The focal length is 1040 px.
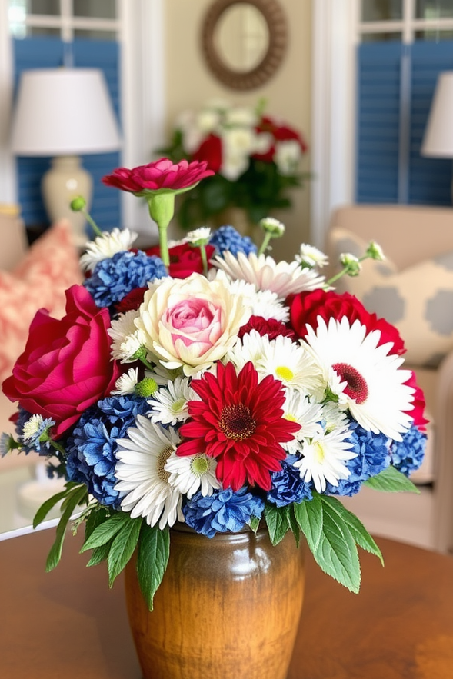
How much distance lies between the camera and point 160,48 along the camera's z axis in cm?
422

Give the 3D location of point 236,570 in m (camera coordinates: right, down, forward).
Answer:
(0.01, 0.24, 1.08)

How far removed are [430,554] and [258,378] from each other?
0.78 m

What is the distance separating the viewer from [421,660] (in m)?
1.32

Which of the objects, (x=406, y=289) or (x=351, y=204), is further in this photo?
(x=351, y=204)

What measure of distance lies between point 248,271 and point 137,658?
1.68 feet

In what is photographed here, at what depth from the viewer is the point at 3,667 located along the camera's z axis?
1298 millimetres

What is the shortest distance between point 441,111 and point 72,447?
8.53ft

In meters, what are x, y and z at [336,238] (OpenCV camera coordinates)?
(0.34, -0.31, 3.18)

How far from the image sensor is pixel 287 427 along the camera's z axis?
0.93m

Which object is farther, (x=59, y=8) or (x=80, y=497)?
(x=59, y=8)

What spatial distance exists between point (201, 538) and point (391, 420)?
231 mm

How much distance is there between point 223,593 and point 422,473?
1.51 metres

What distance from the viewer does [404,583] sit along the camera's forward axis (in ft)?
4.98

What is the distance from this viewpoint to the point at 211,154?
3.75 meters

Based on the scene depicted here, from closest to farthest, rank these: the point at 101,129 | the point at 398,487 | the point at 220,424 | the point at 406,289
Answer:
the point at 220,424, the point at 398,487, the point at 406,289, the point at 101,129

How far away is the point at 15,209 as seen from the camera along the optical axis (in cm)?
352

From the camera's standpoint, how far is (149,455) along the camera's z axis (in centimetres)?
100

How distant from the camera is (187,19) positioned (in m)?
4.27

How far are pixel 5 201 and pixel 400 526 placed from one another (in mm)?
2053

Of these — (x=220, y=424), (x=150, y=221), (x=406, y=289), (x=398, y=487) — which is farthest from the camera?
(x=150, y=221)

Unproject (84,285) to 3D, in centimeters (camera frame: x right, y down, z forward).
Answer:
(-15, -6, 113)

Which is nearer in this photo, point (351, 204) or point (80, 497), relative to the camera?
point (80, 497)
